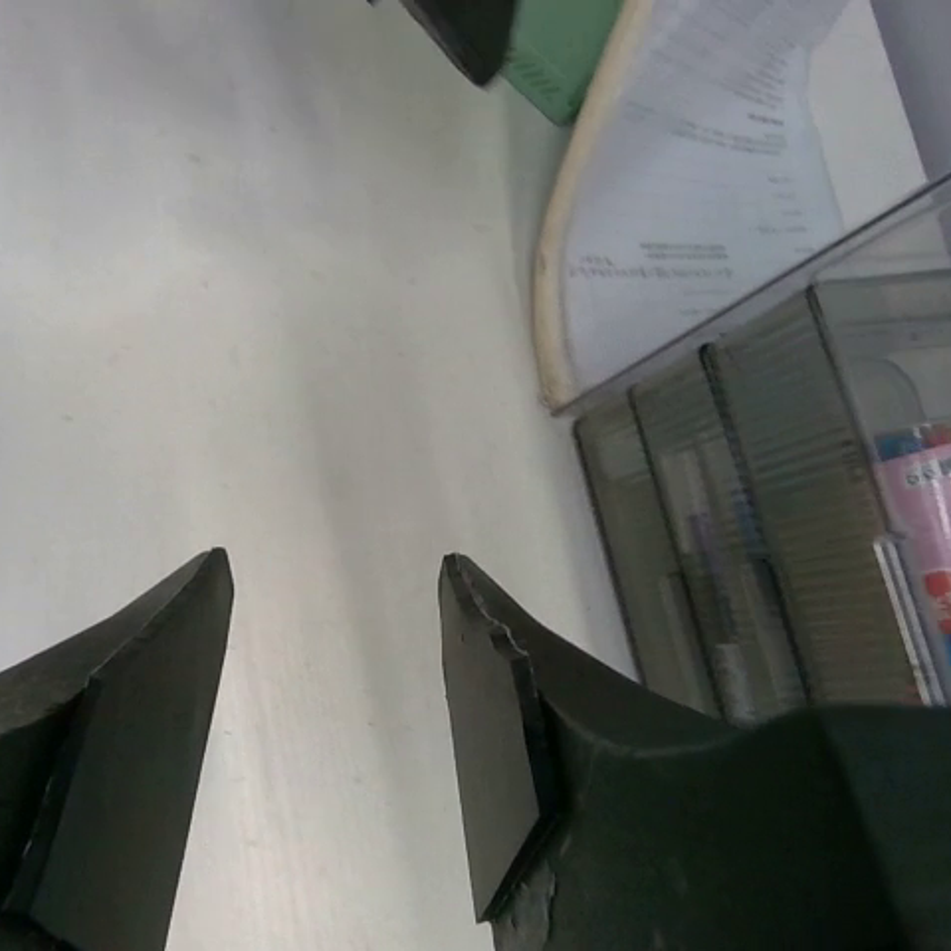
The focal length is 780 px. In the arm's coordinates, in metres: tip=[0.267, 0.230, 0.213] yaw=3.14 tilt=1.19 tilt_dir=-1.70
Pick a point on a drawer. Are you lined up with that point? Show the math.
Drawer: at (944, 577)
Spot straight below the gripper: (215, 646)
Offset right in the image ≈ 0.209 m
Offset up in the image ≈ 0.015 m
Image right, in the arm's axes = (cos(yaw), sin(yaw)) = (cos(3.14), sin(3.14)) = (-1.000, 0.002)
Image up, in the arm's axes = (-sin(yaw), cos(yaw)) = (-0.002, -1.000)
Move = offset right · image right + offset up · image up = 0.209 · (-1.000, 0.002) + 0.015 · (-0.002, -1.000) = (-0.209, -0.015) m
New position = tip + move = (0.267, 0.230) + (-0.209, -0.015) = (0.058, 0.215) m
Length of the move = √((-0.209)² + (-0.015)²) = 0.210 m
Lined up (within 0.02 m)? 0.210 ≥ 0.02, so no
